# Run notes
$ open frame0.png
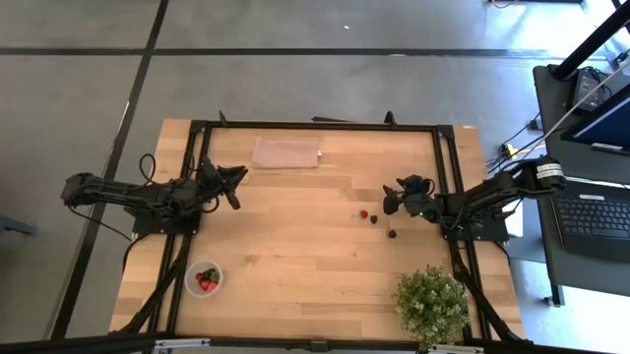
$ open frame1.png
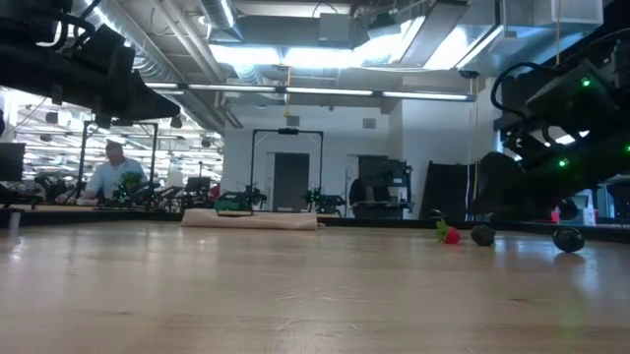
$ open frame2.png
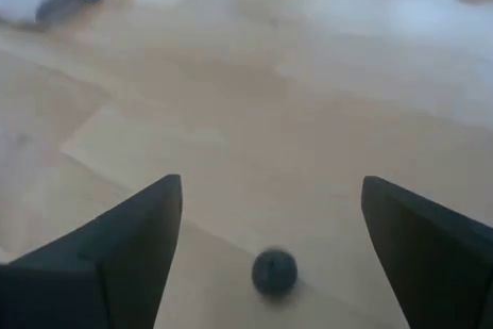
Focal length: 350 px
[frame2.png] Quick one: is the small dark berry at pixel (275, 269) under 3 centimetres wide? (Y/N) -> Y
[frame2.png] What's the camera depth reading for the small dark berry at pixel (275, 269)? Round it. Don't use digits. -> Thirteen centimetres
